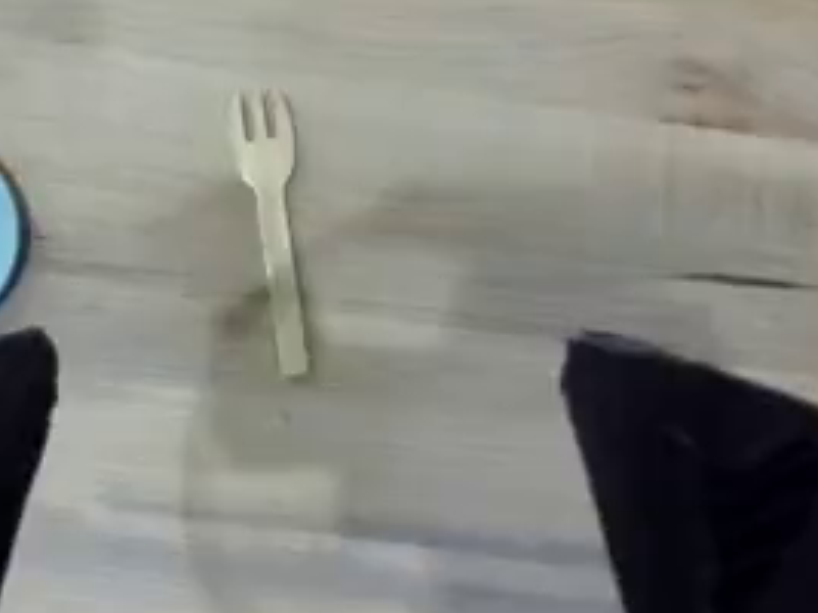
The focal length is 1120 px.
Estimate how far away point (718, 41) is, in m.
0.443
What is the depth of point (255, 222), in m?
0.443
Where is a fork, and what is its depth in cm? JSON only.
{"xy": [261, 111], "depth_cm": 43.9}
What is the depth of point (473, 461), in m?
0.445
